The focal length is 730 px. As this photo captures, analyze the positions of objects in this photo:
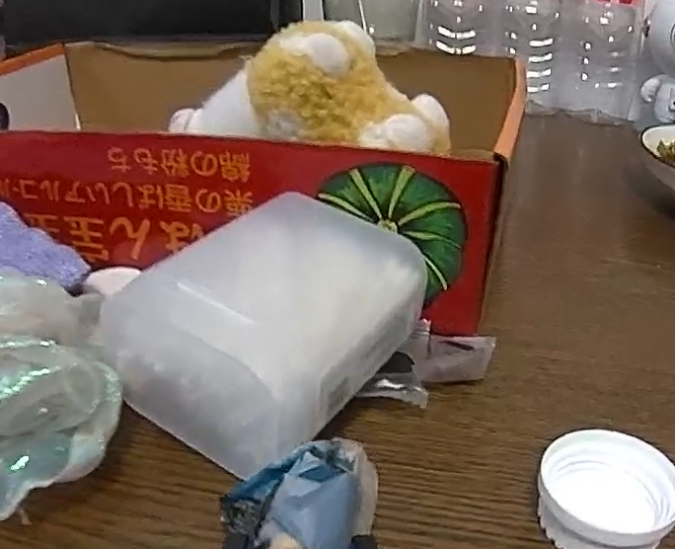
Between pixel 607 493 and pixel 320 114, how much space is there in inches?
8.08

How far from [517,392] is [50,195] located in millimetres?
203

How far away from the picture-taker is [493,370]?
25.8cm

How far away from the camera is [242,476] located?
0.200 metres

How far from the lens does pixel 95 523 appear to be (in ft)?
0.614

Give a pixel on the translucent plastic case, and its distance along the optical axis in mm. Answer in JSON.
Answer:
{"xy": [265, 328], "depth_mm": 187}

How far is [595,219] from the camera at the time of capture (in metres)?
0.395

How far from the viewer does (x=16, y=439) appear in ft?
0.581

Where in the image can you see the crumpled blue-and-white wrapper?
[305, 507]

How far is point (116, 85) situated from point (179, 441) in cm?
36.4

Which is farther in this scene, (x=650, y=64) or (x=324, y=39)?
(x=650, y=64)

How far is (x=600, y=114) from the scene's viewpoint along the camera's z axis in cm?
61.6

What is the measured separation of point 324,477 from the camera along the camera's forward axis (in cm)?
13.0

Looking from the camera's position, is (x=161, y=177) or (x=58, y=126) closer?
(x=161, y=177)

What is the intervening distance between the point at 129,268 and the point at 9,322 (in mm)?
109

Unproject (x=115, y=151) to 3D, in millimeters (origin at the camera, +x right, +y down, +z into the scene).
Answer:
(-86, -50, 277)

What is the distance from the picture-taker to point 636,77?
1.961ft

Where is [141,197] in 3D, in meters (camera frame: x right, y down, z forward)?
(-0.077, -0.032, 0.284)

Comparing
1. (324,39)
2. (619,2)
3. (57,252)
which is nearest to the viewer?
(57,252)
